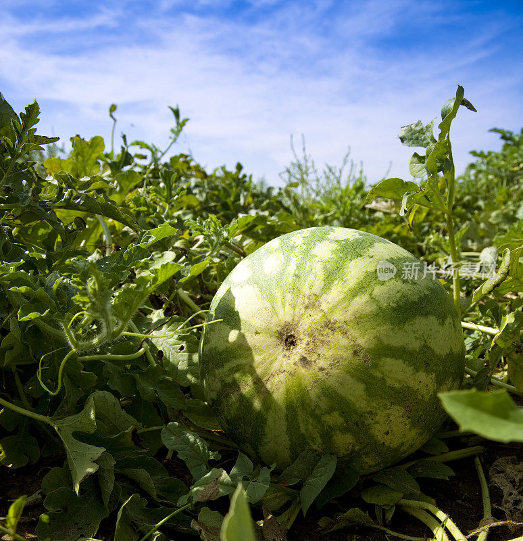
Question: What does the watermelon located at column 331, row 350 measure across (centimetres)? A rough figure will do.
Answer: 24 centimetres

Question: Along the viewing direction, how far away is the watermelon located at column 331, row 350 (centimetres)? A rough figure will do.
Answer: 67 centimetres

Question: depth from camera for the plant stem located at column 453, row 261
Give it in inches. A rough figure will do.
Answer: 34 inches

